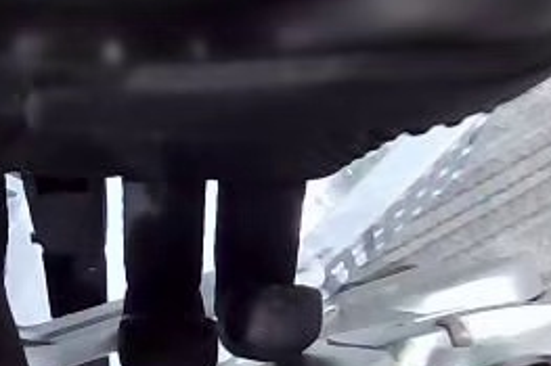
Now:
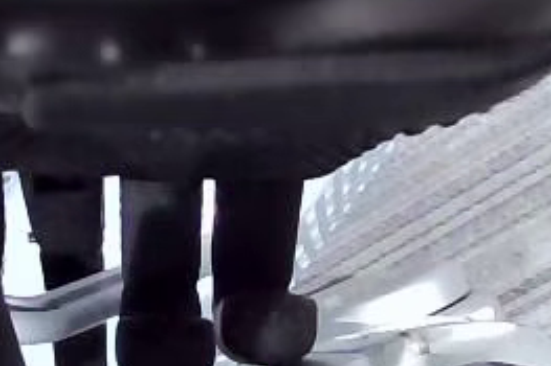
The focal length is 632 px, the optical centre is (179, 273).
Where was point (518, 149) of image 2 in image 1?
out of view
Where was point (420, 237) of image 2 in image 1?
[478, 206]
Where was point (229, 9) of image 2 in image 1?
on the gripper
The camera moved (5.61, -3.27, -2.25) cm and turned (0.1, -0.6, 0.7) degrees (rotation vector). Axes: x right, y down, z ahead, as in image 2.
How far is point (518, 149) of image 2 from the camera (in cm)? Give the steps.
Same point in image 1: out of view, so can't triangulate
Depth by eye ≈ 62.0 cm
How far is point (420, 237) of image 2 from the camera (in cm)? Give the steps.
Same point in image 1: (478, 206)
Lens distortion: small
Corrected for the turn = (478, 206) rotated by (-0.1, 0.6, -0.7) degrees = (485, 203)
Disparity in x = 485 - 420 = 65 px
Pixels from centre = 485 - 179 = 306 px
Depth = (focal length · move right - pixels from centre · move ahead) / disparity = (632 · 5.61 - 306 · (-2.25)) / 65 = (3545.52 - (-688.5)) / 65 = 4234.02 / 65 = 65.1 cm
